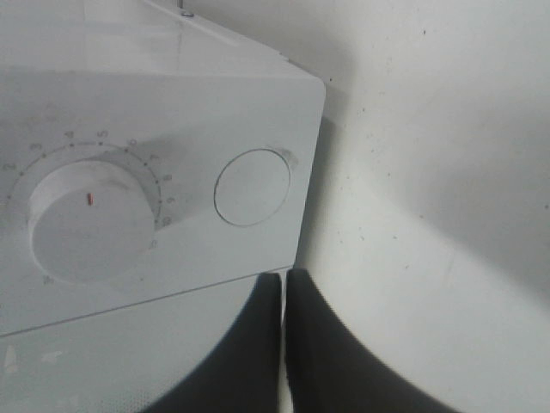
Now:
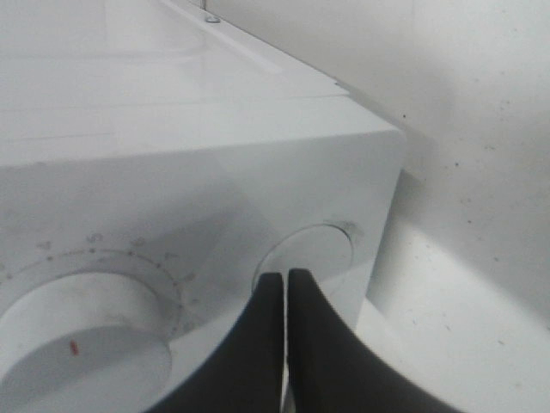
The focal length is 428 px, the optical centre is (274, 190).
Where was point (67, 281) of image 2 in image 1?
[83, 163]
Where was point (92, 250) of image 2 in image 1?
[100, 143]
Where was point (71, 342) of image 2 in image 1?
[88, 194]
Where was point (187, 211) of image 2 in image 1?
[167, 123]
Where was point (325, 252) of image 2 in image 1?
[268, 173]
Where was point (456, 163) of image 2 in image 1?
[363, 110]
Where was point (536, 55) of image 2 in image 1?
[403, 25]
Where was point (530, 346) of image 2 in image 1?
[412, 230]
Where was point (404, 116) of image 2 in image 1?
[330, 80]
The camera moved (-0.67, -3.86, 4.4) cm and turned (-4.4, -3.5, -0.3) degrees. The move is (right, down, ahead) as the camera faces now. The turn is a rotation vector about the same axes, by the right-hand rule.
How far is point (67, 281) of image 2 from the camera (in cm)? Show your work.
In image 1: (83, 163)
Lens distortion: small
Corrected for the turn = (83, 163) rotated by (4.4, 3.5, 0.3) degrees = (112, 130)
Parallax in y = 130 - 281 = -151 px
Pixels from centre = 130 - 190 = -60 px
Depth = (focal length * move down - pixels from centre * move ahead) / parallax = (428 * (-3.86) - (-60) * 4.4) / (-151) = (-1652.08 - (-264)) / (-151) = -1388.08 / (-151) = 9.2 cm
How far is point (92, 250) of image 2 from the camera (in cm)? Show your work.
In image 1: (100, 143)
Lens distortion: small
Corrected for the turn = (100, 143) rotated by (4.4, 3.5, 0.3) degrees = (128, 110)
Parallax in y = 110 - 250 = -140 px
Pixels from centre = 110 - 190 = -80 px
Depth = (focal length * move down - pixels from centre * move ahead) / parallax = (428 * (-3.86) - (-80) * 4.4) / (-140) = (-1652.08 - (-352)) / (-140) = -1300.08 / (-140) = 9.3 cm
